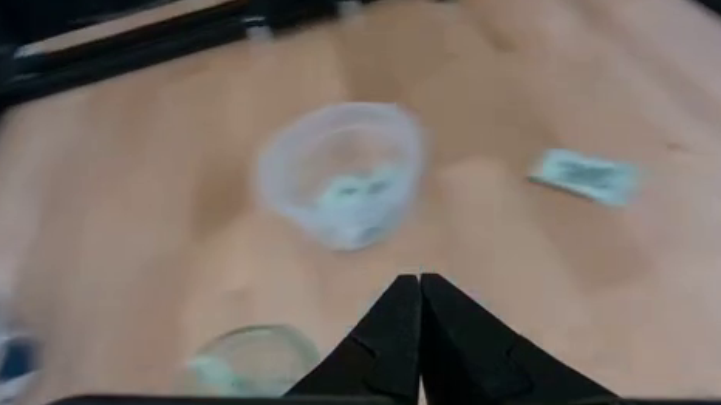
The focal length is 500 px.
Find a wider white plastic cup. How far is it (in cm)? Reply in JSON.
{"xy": [344, 161], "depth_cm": 36.6}
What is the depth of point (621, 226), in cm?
29.8
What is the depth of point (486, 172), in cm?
35.1
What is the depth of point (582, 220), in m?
0.306
